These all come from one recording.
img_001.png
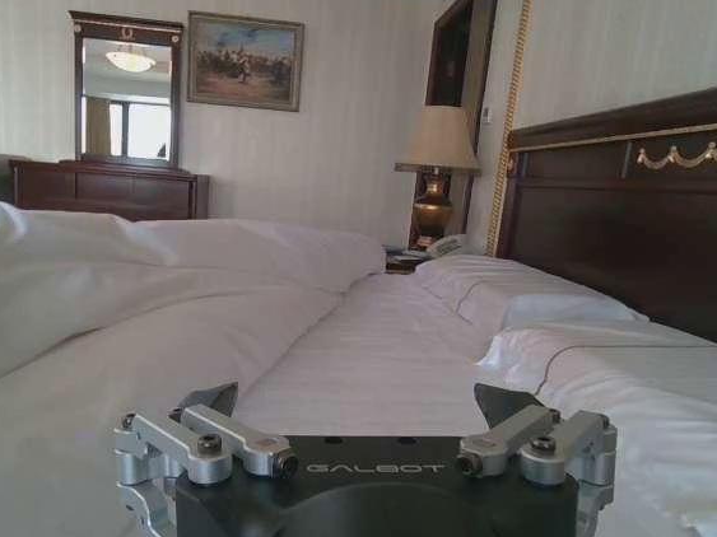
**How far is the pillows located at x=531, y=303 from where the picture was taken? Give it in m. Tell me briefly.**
That's 1.25 meters.

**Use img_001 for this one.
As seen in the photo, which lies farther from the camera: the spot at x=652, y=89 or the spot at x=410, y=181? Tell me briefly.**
The spot at x=410, y=181 sits farther back.

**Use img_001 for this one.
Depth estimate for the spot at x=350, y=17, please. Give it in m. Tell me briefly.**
Looks like 3.52 meters.

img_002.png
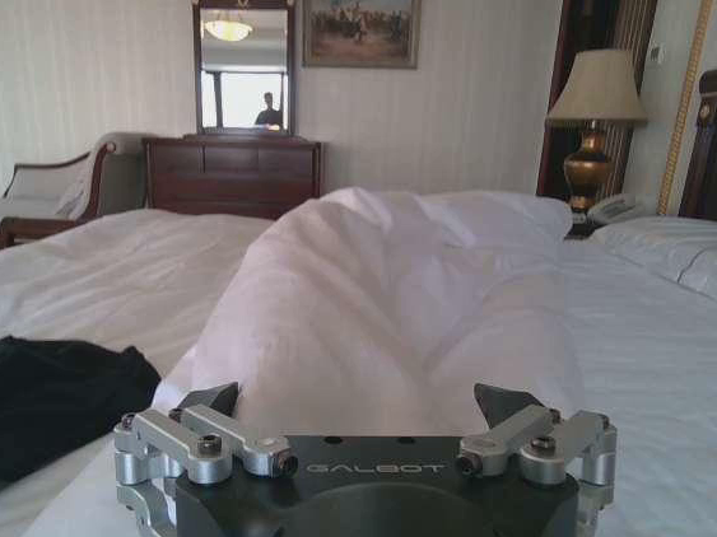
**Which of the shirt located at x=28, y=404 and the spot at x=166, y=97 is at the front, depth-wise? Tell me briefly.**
The shirt located at x=28, y=404 is closer to the camera.

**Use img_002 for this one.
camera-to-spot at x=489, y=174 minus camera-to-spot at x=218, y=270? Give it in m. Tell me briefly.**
By about 2.55 meters.

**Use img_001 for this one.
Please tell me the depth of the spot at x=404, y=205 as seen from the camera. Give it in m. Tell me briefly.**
I'd estimate 3.82 meters.

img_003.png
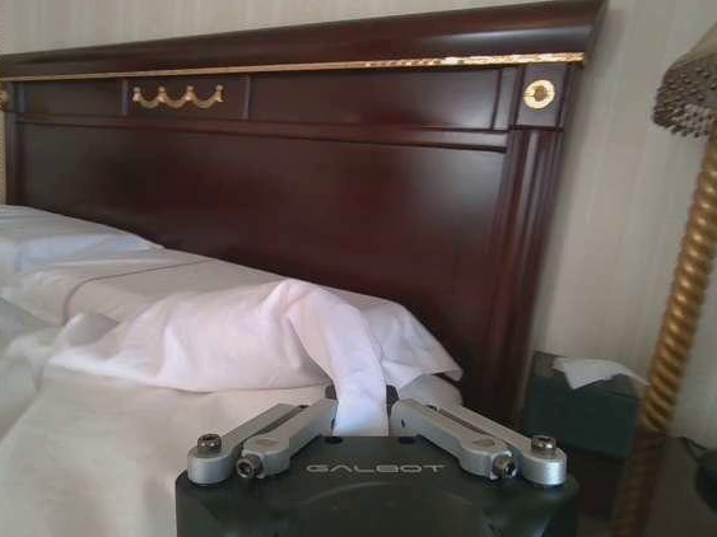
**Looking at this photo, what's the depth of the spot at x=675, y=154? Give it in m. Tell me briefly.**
The camera is 0.85 meters from the spot at x=675, y=154.

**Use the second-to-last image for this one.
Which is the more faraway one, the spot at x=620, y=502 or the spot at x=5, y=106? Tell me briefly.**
It's the spot at x=5, y=106.

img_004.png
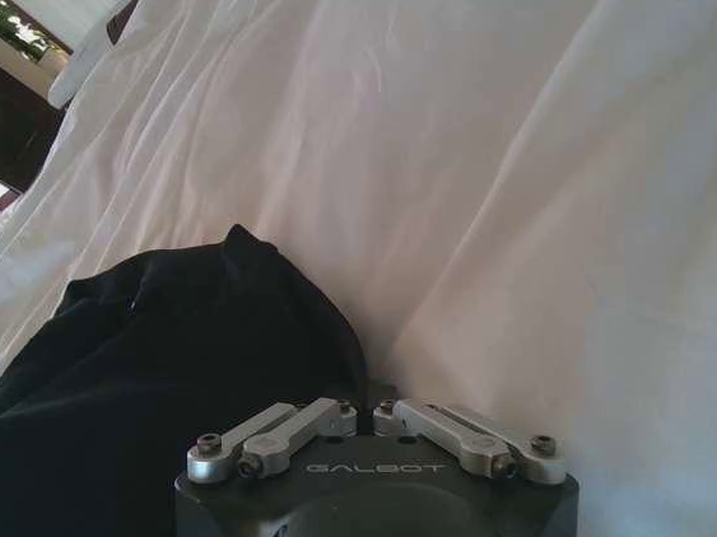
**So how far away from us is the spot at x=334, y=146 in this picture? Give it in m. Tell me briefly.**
Estimated at 0.27 meters.

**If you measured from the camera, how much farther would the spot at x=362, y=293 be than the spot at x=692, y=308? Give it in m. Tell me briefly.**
by 0.08 meters

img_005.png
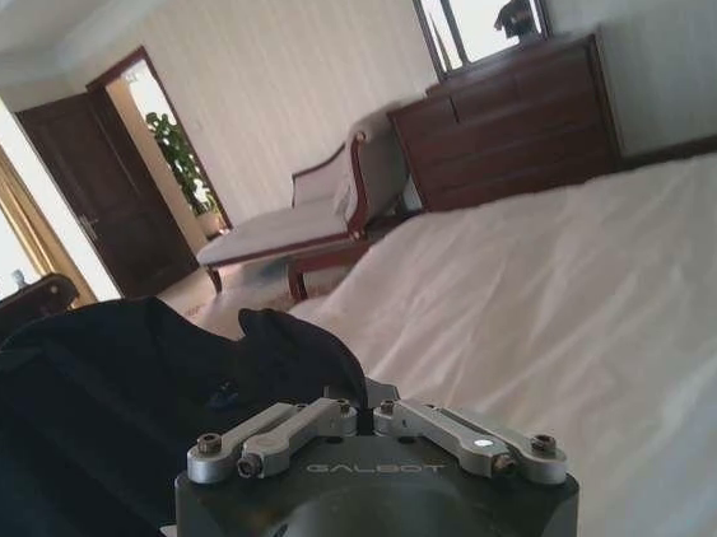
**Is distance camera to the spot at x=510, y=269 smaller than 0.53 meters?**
nope

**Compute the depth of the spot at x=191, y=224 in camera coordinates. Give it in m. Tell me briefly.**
I'd estimate 5.34 meters.

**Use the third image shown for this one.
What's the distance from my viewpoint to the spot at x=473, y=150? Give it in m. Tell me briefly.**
0.84 meters, roughly.

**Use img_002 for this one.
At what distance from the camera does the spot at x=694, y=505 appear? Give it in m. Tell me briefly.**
It's roughly 0.50 meters from the lens.

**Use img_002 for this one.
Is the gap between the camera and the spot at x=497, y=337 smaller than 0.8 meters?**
yep

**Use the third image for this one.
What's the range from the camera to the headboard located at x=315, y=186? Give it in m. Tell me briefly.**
Looks like 1.01 meters.

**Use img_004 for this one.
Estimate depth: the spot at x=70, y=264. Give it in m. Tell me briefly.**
It's roughly 0.49 meters from the lens.

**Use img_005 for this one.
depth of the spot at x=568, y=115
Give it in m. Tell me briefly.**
That's 2.63 meters.

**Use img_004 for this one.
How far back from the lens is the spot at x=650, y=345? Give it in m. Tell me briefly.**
Depth: 0.14 meters.

